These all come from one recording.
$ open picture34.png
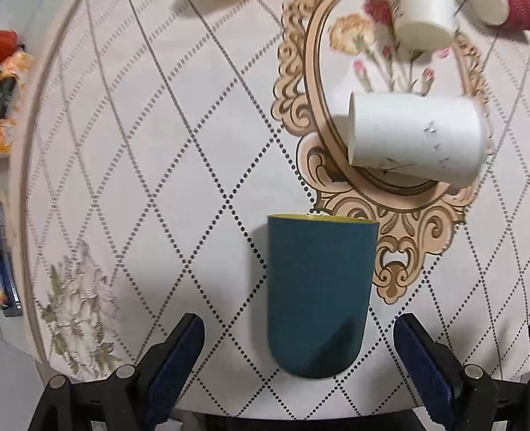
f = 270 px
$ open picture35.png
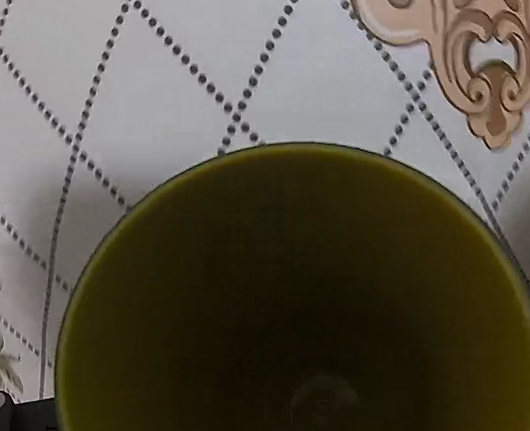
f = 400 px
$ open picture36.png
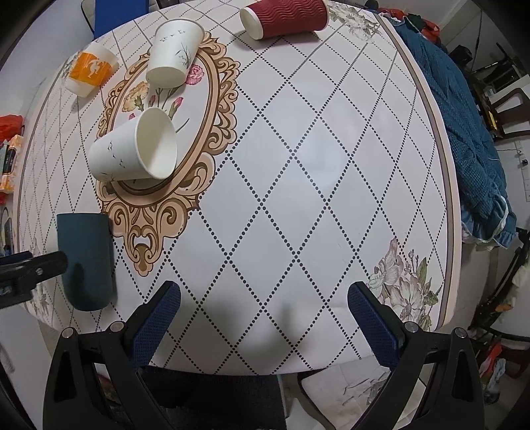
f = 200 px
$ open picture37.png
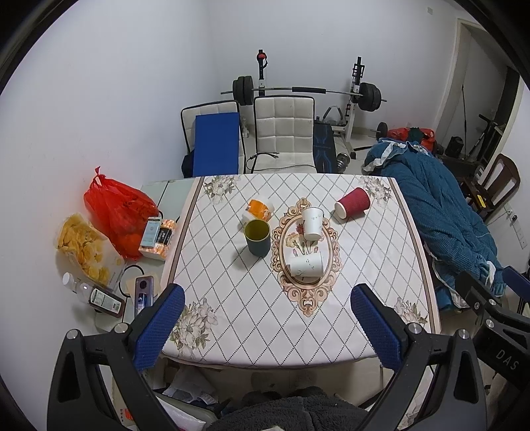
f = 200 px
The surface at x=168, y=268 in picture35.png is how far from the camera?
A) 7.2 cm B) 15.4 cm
A)
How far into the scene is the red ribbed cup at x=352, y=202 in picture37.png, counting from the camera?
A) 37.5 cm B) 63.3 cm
B)
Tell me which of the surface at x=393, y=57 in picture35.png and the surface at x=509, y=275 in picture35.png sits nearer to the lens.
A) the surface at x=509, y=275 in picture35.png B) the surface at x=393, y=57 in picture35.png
A)
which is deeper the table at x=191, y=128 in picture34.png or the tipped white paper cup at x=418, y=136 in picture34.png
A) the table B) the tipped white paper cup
A)
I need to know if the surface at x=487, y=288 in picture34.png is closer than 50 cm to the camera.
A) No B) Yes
B)
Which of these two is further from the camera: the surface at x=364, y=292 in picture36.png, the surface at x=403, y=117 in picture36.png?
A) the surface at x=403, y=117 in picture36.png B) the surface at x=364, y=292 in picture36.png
A)
